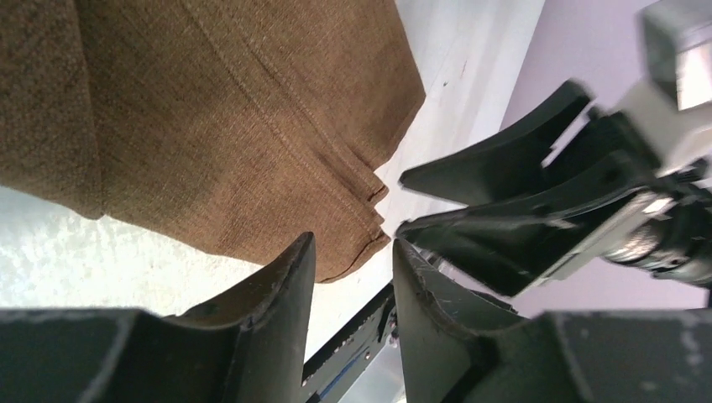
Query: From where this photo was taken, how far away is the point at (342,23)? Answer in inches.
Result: 6.9 in.
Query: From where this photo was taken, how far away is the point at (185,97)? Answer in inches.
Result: 4.9 in.
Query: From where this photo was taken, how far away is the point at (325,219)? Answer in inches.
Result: 8.7 in.
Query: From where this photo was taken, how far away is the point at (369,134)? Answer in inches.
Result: 9.5 in.
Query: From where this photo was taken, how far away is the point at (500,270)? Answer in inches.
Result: 8.4 in.
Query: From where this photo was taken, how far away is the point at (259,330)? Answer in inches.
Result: 2.5 in.
